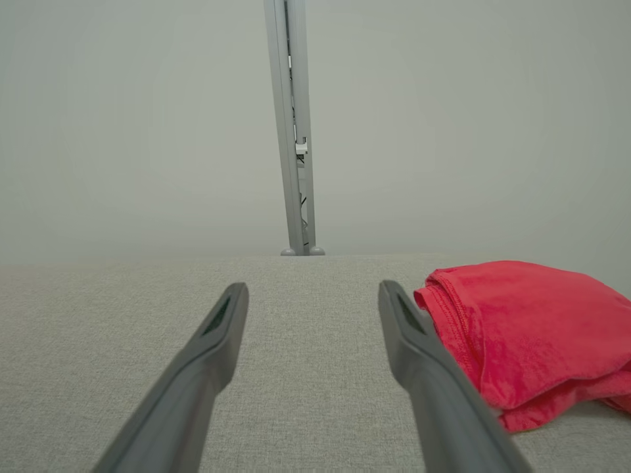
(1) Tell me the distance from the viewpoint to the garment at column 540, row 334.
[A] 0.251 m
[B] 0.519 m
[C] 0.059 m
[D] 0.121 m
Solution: [A] 0.251 m
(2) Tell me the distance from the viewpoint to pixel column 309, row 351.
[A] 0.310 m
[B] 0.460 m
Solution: [A] 0.310 m
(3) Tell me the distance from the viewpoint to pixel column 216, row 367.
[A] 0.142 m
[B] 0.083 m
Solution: [B] 0.083 m
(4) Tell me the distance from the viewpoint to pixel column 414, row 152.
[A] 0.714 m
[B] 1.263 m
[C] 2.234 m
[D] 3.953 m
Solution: [A] 0.714 m
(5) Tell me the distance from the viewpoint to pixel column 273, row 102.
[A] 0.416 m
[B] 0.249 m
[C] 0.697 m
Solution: [C] 0.697 m
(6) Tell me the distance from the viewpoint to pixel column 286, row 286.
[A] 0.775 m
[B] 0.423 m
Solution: [B] 0.423 m
